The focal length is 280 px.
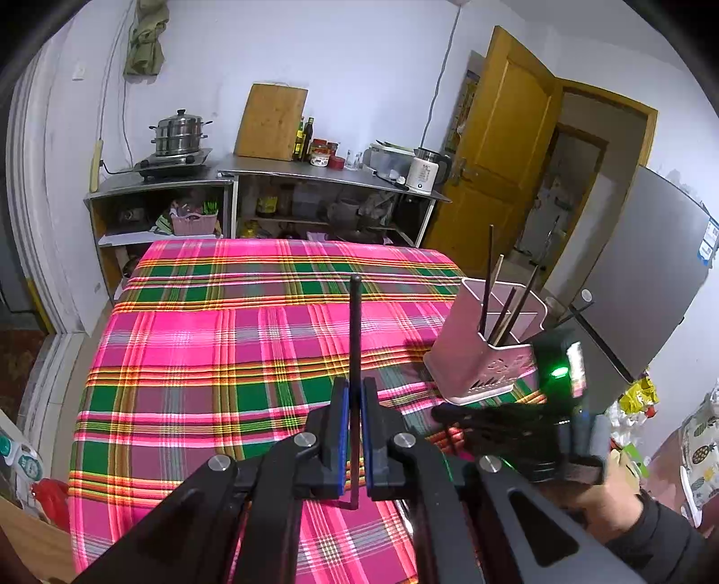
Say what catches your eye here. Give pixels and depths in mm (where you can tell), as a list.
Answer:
- plaid tablecloth (225, 342): 335 mm
- black chopstick (355, 333): 112 mm
- steamer pot (180, 135): 845 mm
- pink utensil holder (477, 360): 303 mm
- steel counter (315, 171): 1192 mm
- grey fridge (638, 288)

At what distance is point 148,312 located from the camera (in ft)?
1.082

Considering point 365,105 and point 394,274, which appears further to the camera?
point 365,105

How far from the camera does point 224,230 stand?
3.666ft

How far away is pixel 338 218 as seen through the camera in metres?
1.572

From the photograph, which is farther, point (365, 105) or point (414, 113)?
point (414, 113)

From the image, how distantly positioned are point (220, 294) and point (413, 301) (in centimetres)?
34.3

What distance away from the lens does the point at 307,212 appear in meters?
1.517

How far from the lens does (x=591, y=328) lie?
878 mm

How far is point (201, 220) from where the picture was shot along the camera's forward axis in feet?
3.371

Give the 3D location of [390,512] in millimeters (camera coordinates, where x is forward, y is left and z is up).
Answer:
(220, -34, -196)

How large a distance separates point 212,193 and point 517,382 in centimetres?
128.0

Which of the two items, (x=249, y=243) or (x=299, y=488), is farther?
(x=249, y=243)

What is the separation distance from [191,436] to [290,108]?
1.546 metres

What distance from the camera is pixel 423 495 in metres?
0.057

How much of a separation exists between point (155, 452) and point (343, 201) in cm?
158.9

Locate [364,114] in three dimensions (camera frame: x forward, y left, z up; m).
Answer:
(1.333, -0.048, 1.186)

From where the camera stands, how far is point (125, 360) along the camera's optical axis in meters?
0.258
